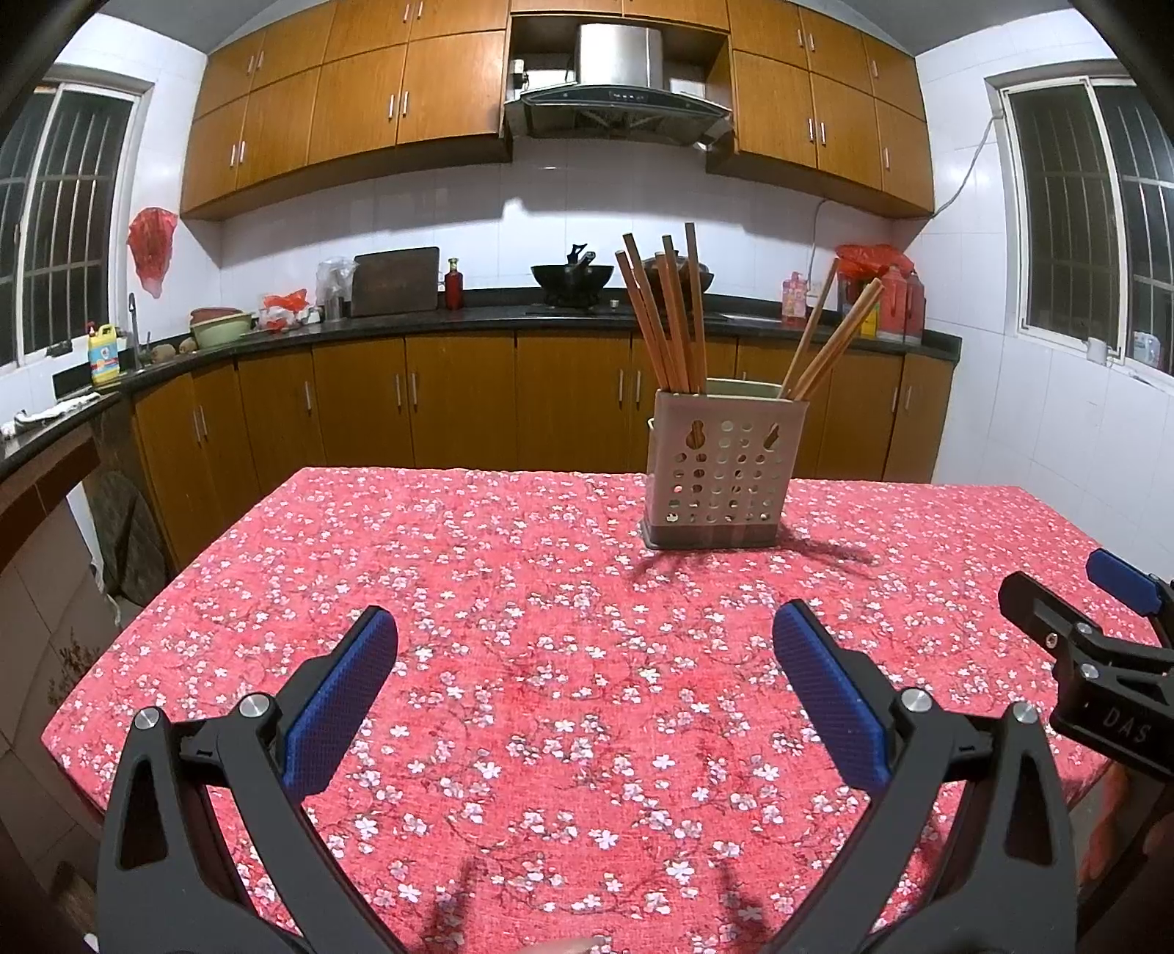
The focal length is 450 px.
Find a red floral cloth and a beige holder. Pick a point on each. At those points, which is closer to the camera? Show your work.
Red floral cloth: at (585, 746), depth ≈ 21.2 cm
Beige holder: at (723, 448), depth ≈ 36.6 cm
Depths: 21.2 < 36.6
Answer: red floral cloth
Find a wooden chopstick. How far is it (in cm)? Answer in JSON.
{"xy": [698, 379], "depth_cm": 34.3}
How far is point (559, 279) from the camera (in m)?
1.551
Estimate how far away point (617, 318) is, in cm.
143.0
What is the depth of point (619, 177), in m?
1.715
